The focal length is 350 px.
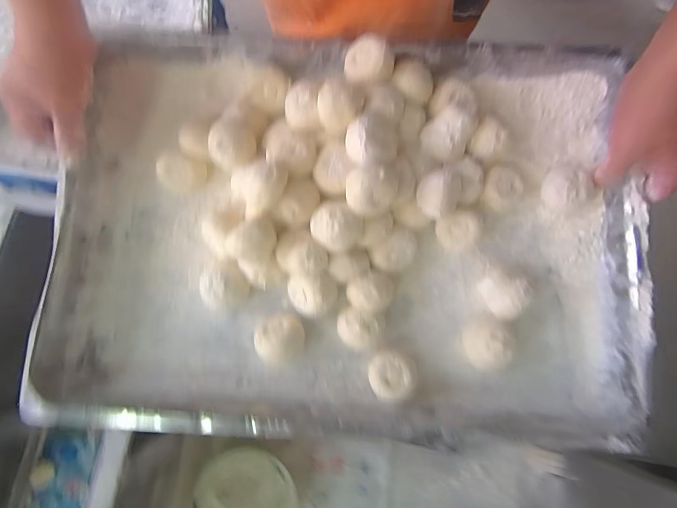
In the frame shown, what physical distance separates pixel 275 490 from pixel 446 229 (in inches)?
29.79

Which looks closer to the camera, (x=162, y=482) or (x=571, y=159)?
(x=571, y=159)

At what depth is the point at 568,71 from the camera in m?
0.379

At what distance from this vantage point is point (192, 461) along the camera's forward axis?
80.4 cm

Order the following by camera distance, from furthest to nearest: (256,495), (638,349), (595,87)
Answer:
(256,495) → (595,87) → (638,349)

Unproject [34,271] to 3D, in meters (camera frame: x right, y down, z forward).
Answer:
(-0.721, 0.041, 0.841)

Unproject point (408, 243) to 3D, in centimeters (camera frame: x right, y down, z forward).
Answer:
(7.3, -1.1, 36.7)

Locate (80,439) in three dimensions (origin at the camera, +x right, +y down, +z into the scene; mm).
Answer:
(-618, 443, 846)

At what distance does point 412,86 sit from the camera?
367 mm

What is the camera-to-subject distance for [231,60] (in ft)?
1.305

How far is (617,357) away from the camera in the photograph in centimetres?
34.4

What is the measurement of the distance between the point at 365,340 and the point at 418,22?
0.366 metres

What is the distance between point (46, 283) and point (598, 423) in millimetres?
543

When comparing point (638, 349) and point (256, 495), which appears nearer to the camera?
point (638, 349)

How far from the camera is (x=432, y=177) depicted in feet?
1.145

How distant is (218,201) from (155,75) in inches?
6.47

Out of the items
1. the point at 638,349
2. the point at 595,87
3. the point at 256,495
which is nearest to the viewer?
the point at 638,349

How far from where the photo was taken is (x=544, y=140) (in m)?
0.397

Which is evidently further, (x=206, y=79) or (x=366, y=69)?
(x=206, y=79)

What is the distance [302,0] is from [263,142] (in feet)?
0.672

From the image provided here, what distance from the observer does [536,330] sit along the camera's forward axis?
1.267 ft

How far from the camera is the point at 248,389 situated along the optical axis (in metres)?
0.363

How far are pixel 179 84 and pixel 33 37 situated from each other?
0.131 m
